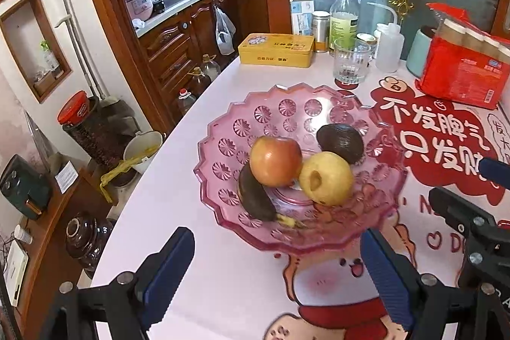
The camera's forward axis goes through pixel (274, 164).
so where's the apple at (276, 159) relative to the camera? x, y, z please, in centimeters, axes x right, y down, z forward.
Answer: (0.3, -1.0, 26.8)
